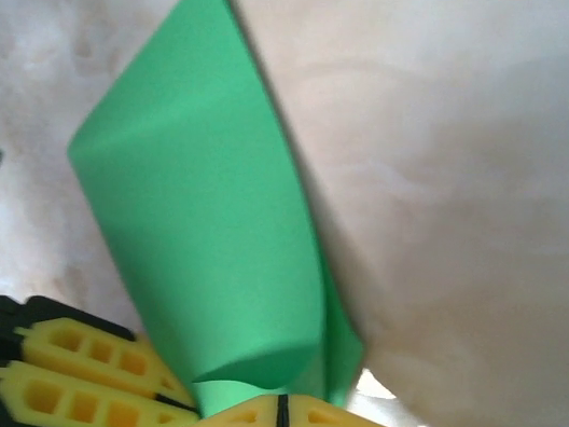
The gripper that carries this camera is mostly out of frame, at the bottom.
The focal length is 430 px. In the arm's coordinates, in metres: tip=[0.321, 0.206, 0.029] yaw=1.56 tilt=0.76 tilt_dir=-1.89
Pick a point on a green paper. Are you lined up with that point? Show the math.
Green paper: pixel (182, 160)
Where the gripper would land if it went straight down: (332, 384)
Gap right in the image ≈ -0.052 m
Gap up in the image ≈ 0.054 m
Image right, in the arm's axes = (cos(yaw), sin(yaw)) = (cos(1.56), sin(1.56)) = (0.011, 1.000)
Image up, in the arm's axes = (-sin(yaw), cos(yaw)) = (-1.000, 0.011)
Move = gap right × image right + gap up × image up = -0.052 × (0.011, 1.000) + 0.054 × (-1.000, 0.011) = (-0.055, -0.051) m
New position = tip + move = (0.321, 0.206) + (-0.055, -0.051) = (0.266, 0.155) m
Distance to move = √((-0.055)² + (-0.051)²) = 0.075 m
Lined up (within 0.02 m)? 0.075 ≥ 0.02, so no
